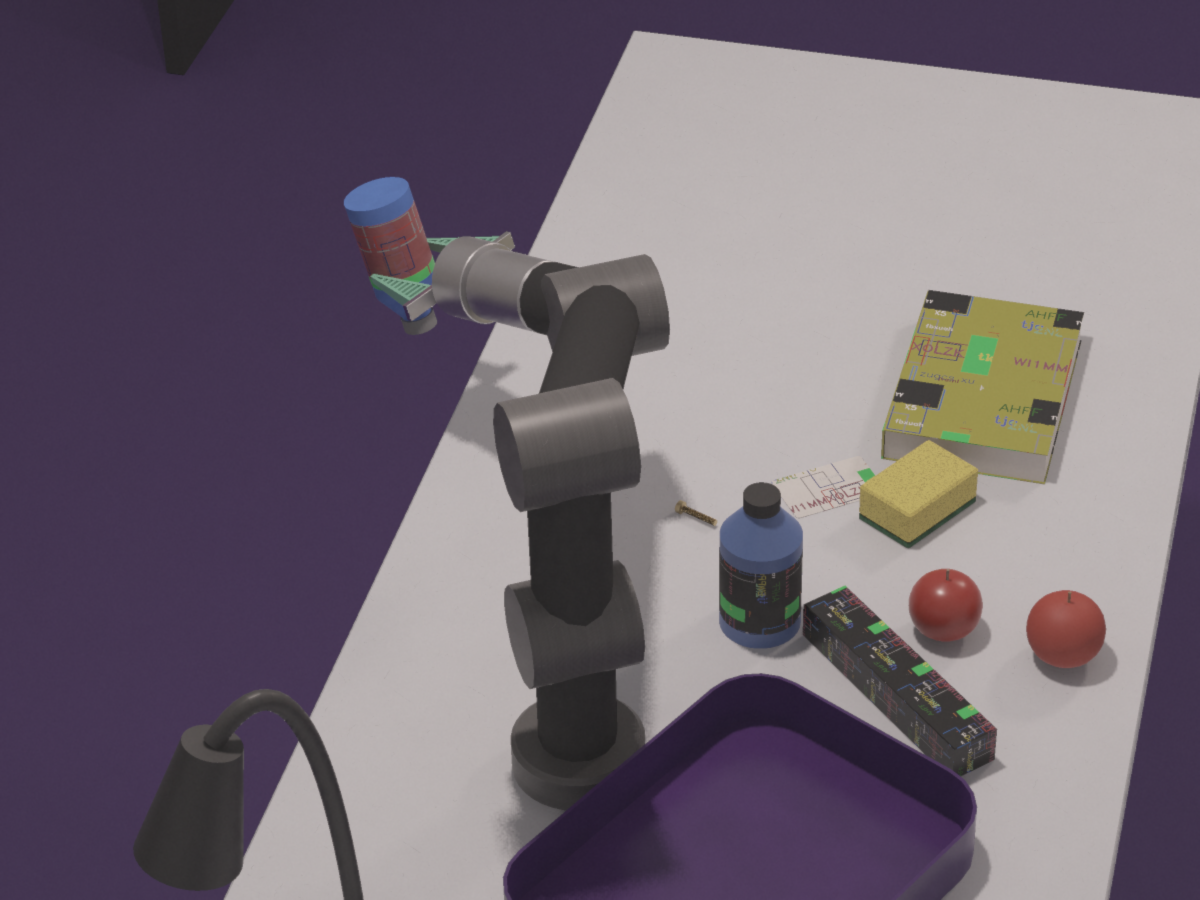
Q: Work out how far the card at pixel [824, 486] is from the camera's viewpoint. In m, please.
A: 2.65 m
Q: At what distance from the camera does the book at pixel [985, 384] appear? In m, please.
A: 2.70 m
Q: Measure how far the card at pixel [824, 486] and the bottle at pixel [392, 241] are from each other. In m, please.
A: 0.43 m
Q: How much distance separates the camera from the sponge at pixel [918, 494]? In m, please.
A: 2.58 m
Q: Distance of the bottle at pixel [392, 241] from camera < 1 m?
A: no
